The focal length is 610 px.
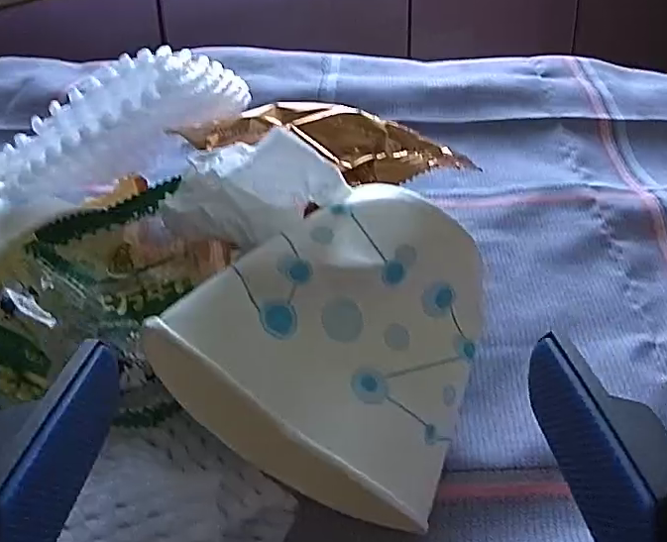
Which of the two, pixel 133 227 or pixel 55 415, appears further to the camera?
pixel 133 227

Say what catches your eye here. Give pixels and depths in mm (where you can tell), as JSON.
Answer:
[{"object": "white foam net", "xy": [139, 106]}, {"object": "golden wrapper", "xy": [316, 136]}, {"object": "green snack wrapper", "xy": [40, 324], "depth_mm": 155}, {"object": "white foam sheet", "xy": [158, 522], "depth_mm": 129}]

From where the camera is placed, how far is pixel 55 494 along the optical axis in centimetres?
8.2

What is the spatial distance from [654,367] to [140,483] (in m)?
0.169

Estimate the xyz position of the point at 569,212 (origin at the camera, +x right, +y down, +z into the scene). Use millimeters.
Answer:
(107, -24, 261)

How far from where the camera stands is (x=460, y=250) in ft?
0.549

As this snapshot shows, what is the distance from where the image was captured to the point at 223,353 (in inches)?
5.35

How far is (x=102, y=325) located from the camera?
0.160 metres

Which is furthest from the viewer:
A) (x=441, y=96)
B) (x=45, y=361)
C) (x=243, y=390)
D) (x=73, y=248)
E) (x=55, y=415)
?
(x=441, y=96)

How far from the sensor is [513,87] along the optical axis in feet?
1.115

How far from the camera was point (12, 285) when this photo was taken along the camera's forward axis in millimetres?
162

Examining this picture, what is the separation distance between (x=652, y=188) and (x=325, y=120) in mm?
175

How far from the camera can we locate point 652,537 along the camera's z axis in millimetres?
67

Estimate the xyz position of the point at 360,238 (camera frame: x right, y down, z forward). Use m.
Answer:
(0.007, -0.008, 0.158)

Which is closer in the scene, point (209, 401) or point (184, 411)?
point (209, 401)

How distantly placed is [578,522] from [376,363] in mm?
77

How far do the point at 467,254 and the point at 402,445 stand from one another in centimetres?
5.7

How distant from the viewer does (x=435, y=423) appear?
0.153 meters
